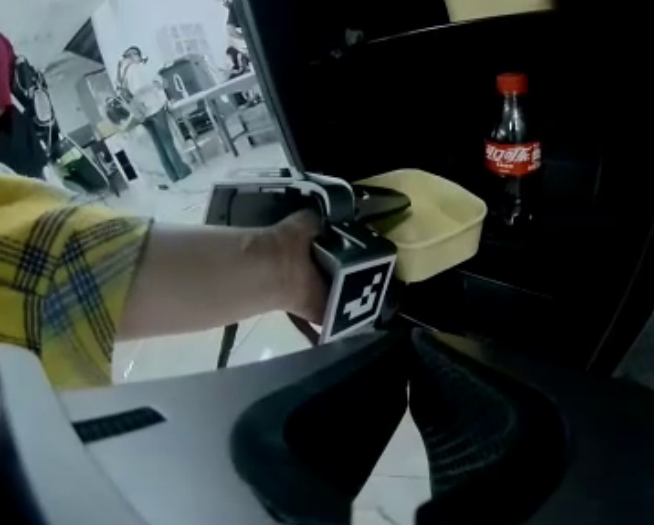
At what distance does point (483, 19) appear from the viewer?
122 mm

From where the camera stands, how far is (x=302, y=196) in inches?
7.69

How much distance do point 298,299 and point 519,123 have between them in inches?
8.84

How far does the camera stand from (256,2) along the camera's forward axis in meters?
0.192

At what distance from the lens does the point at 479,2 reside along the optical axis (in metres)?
0.119

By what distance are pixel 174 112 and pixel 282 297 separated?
12.387 feet

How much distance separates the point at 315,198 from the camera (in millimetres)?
190

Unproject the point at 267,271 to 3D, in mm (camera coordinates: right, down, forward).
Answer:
(-34, 6, 166)

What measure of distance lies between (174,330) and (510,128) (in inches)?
11.24

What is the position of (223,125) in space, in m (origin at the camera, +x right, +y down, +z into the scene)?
(-1.303, -1.550, 3.092)

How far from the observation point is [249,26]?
209 mm

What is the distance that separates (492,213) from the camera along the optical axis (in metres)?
0.259

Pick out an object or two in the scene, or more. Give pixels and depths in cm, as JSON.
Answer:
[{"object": "cola bottle", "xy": [508, 150], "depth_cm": 18.8}]

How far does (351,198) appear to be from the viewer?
0.642ft

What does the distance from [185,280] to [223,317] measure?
0.099 ft
